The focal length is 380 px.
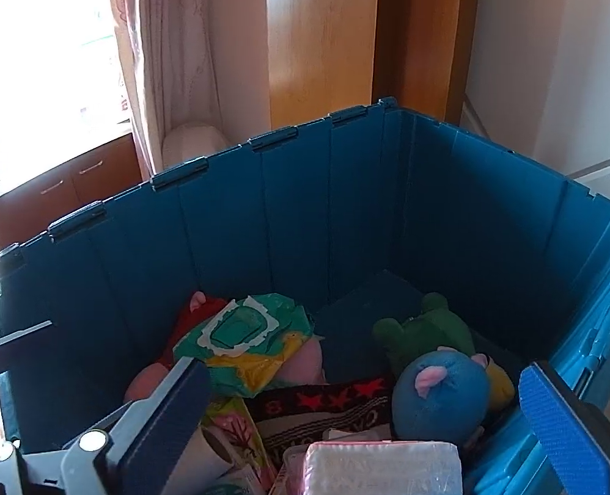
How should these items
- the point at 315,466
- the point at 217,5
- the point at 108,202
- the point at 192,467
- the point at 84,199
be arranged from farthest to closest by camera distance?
the point at 84,199 > the point at 217,5 > the point at 108,202 > the point at 192,467 > the point at 315,466

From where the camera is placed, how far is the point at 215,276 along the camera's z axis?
17.13 inches

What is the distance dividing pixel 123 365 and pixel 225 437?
0.558 ft

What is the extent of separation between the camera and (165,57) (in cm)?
108.6

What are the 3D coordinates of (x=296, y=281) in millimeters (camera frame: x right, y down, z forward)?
(-13, 47, 527)

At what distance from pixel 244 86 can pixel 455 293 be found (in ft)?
3.172

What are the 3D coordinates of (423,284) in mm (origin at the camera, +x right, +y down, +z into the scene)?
(196, 63, 604)

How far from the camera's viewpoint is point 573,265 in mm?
375

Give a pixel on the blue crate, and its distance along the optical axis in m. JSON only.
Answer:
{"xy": [485, 219], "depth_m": 0.459}

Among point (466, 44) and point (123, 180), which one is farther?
point (123, 180)

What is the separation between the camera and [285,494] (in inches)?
10.63

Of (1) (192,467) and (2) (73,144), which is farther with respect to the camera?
(2) (73,144)

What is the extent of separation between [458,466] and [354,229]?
0.414 m

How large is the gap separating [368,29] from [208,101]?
930 mm

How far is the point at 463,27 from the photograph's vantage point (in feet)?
1.491

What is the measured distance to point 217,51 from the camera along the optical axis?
1.196 m

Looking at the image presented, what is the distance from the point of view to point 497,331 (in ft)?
1.665

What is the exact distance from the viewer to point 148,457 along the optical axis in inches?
2.94
